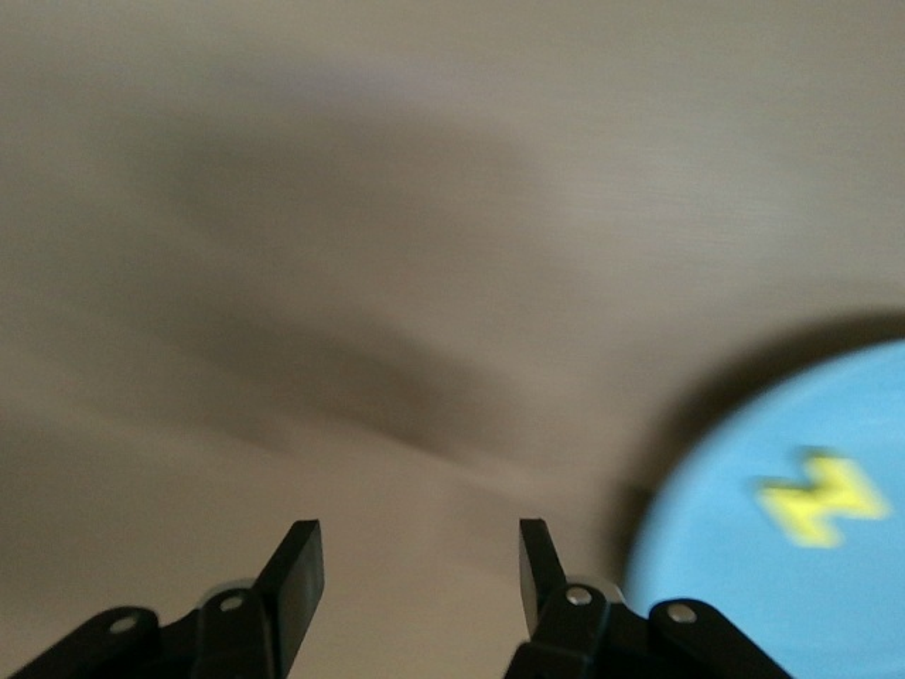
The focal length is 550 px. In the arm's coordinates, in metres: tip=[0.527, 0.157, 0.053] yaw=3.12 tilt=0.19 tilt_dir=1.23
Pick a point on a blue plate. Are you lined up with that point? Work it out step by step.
Blue plate: at (778, 522)
Going straight down, the gripper lands at: (435, 452)
Offset right in the picture: about 0.137 m
Offset up in the picture: about -0.029 m
Picture right, in the arm's axes = (cos(yaw), sin(yaw)) = (cos(3.12), sin(3.12)) = (-1.000, 0.022)
Picture up, in the arm's axes = (-sin(yaw), cos(yaw)) = (-0.022, -1.000)
Move = offset right * picture right + offset up * picture up = 0.137 * (-1.000, 0.022) + (-0.029) * (-0.022, -1.000) = (-0.136, 0.032) m
Target = tip + move = (0.527, 0.157) + (-0.136, 0.032) = (0.391, 0.189) m
Distance to move = sqrt((-0.136)^2 + 0.032^2) = 0.140 m
Lined up (within 0.02 m)? 0.140 >= 0.02, so no
